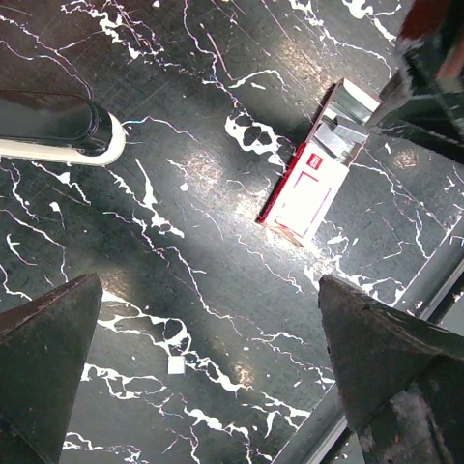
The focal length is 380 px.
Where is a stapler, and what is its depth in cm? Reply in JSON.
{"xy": [27, 121], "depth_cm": 19.9}
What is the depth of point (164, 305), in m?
0.280
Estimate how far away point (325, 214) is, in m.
0.280
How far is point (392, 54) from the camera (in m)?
0.288
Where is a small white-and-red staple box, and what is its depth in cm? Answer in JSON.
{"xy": [307, 188], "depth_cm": 27.5}
